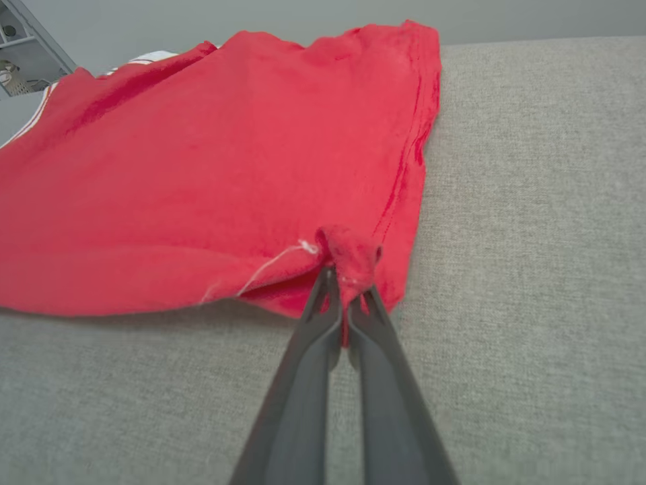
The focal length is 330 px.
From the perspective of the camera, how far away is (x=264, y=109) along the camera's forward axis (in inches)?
8.66

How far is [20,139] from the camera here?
0.276 metres

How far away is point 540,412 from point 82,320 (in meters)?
0.225

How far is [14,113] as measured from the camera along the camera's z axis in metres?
0.380

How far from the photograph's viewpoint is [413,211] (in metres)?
0.159

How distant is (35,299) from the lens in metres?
0.189

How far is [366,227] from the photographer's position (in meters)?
0.152

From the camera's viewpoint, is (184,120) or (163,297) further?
(184,120)

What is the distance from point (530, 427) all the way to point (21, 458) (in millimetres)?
231

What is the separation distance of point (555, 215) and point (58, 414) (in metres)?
0.264

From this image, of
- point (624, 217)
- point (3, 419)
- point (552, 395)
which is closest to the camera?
point (552, 395)

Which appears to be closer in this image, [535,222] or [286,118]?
[535,222]

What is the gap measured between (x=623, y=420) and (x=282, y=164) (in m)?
0.186

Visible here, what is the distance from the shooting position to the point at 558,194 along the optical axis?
0.530ft

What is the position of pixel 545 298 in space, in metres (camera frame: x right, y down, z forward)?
(0.095, 0.024, 0.138)

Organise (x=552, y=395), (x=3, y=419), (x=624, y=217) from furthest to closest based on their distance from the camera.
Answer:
1. (x=3, y=419)
2. (x=624, y=217)
3. (x=552, y=395)

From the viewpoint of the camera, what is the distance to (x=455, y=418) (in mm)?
124

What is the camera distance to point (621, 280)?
0.134m

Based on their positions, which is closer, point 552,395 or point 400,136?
point 552,395

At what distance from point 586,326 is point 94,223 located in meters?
0.260

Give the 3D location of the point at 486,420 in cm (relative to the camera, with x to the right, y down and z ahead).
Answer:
(6.2, 6.7, 12.1)

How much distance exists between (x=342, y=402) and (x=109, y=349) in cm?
12.6

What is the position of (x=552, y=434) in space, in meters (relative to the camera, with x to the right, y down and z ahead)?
(0.083, 0.070, 0.114)
